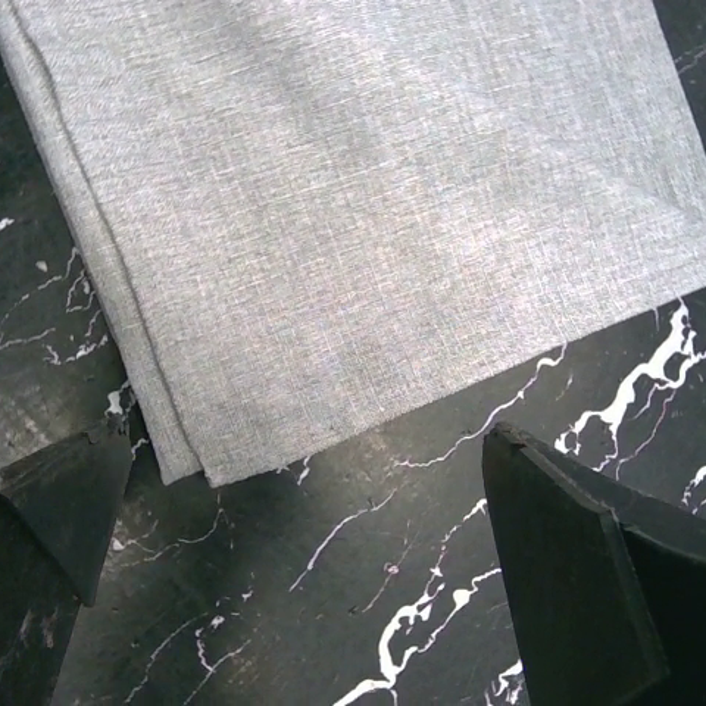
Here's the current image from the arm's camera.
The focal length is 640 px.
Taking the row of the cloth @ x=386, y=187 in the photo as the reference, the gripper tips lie below it.
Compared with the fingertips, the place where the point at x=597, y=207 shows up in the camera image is higher.
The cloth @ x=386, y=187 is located 12.0 cm from the end effector's fingertips.
